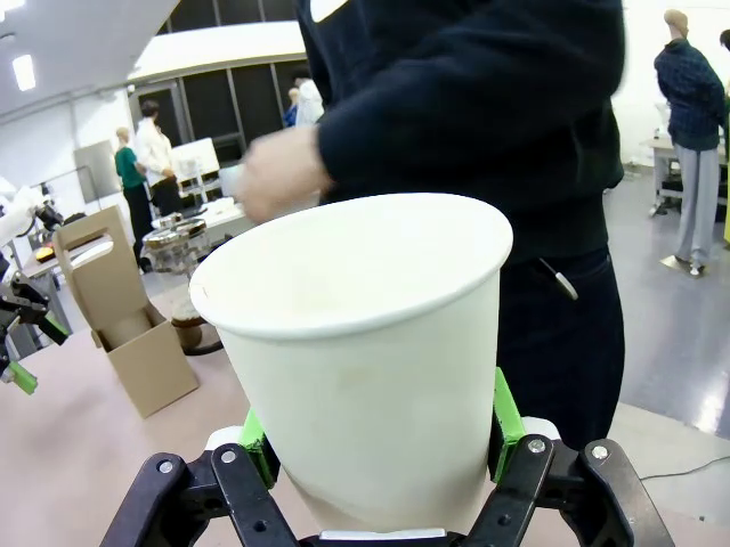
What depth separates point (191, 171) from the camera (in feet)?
14.838

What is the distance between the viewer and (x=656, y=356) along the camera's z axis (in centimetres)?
156.3

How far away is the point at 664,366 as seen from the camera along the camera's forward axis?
148.5 centimetres

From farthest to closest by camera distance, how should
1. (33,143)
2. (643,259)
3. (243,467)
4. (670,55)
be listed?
(33,143), (643,259), (670,55), (243,467)

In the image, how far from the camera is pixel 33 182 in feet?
14.287

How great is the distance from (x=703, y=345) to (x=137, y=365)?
2190 mm

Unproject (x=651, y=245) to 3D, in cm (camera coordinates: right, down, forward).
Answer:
(220.3, -28.9, 266.8)

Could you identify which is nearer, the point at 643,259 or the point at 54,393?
the point at 54,393

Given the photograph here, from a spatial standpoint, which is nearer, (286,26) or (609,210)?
(609,210)

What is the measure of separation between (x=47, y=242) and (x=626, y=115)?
6598 millimetres

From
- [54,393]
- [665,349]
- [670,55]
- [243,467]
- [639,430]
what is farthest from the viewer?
[670,55]

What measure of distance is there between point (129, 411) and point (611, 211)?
4226 mm

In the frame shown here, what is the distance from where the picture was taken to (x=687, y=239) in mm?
2266

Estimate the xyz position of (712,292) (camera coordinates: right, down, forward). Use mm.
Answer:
(2100, 56, 1891)

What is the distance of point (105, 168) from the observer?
16.681 feet

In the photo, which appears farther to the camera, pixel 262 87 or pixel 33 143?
pixel 262 87

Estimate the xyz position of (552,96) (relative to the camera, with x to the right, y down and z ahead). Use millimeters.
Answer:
(131, -131, 251)

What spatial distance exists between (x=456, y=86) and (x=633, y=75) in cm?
602.8

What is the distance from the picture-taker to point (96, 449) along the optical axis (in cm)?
36.1

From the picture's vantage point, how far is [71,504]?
28.4cm

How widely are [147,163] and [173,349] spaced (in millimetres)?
3883

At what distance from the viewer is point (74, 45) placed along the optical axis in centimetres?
287.5

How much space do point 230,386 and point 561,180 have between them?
1.294ft
